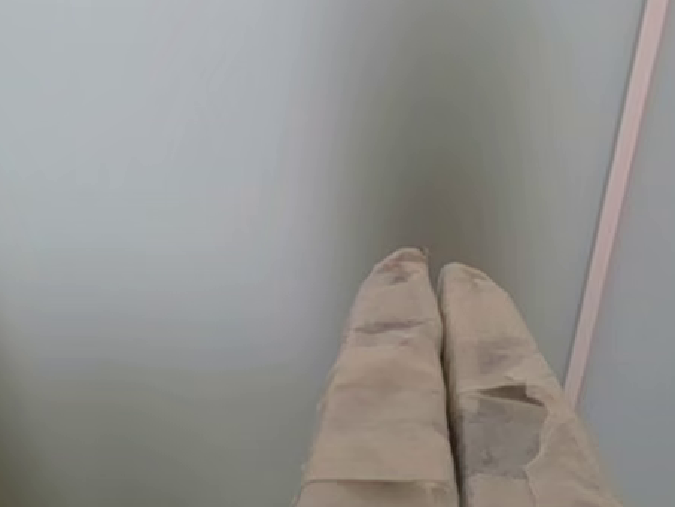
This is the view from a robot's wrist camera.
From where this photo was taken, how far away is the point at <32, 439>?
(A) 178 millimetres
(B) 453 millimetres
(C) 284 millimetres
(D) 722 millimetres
D
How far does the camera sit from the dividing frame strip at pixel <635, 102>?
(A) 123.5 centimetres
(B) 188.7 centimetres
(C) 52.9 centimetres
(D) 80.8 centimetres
C
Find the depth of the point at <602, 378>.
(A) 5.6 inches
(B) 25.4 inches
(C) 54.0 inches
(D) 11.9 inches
B
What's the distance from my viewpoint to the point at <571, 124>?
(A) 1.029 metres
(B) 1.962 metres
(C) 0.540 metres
C
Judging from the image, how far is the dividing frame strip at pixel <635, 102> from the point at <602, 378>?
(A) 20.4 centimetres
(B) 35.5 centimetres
A
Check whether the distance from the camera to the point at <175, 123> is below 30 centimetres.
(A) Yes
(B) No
B
